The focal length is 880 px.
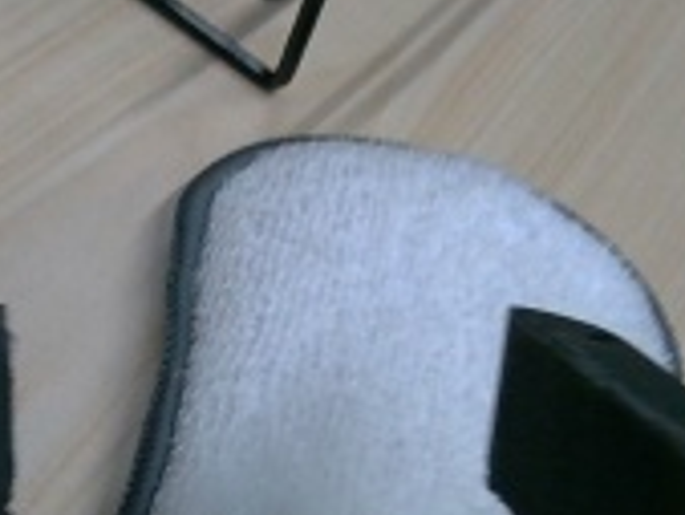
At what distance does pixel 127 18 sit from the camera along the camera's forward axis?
0.198 meters

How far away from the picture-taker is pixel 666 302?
0.676ft

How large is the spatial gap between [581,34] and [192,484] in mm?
168

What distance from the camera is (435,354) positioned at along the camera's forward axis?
0.565 ft

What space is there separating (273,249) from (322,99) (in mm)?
46

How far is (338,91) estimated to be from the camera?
0.208 meters

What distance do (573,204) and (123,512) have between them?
4.98 inches

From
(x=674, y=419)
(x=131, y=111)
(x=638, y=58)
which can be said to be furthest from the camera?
(x=638, y=58)

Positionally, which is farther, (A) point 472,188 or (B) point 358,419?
(A) point 472,188

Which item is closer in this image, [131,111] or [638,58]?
[131,111]

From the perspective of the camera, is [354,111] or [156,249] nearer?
[156,249]

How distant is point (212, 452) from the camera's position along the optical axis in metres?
0.148

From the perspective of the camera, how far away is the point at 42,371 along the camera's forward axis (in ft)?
0.475

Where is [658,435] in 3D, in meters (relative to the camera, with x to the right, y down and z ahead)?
(0.026, 0.015, 0.079)

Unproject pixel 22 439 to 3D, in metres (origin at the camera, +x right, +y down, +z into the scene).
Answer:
(-0.053, 0.030, 0.137)

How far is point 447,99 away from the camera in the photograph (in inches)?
8.62

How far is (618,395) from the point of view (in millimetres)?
85

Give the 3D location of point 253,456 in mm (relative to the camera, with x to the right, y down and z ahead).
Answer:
(-16, 34, 151)

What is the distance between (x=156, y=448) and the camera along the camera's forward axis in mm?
145

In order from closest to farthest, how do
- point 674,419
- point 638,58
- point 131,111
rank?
1. point 674,419
2. point 131,111
3. point 638,58

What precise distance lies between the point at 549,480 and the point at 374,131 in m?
0.122

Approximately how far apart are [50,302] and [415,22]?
0.124 metres

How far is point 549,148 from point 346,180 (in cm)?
5.7
